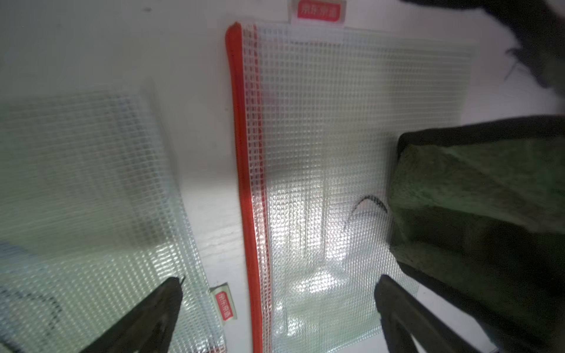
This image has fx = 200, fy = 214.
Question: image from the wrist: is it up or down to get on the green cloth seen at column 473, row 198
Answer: Up.

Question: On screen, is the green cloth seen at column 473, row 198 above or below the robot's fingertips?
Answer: Above.

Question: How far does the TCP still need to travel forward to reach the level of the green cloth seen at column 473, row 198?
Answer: 16 millimetres.

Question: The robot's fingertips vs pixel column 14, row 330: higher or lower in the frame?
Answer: Higher.

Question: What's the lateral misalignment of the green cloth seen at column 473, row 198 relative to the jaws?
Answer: Right 92 millimetres.

